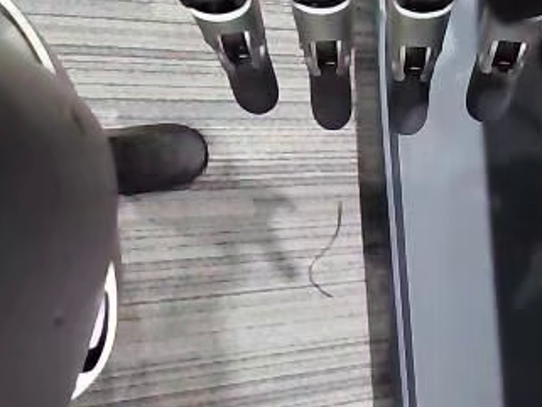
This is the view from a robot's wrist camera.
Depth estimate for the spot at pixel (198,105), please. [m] The camera is 0.600 m from the spot at pixel (198,105).
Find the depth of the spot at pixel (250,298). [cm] Close to 58.9 cm.
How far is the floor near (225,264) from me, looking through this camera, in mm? 590 mm, roughly.
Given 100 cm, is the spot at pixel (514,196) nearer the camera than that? Yes
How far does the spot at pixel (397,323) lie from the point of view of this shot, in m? Roughly 0.461 m from the viewpoint.
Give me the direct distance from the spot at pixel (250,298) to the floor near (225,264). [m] ~0.047 m
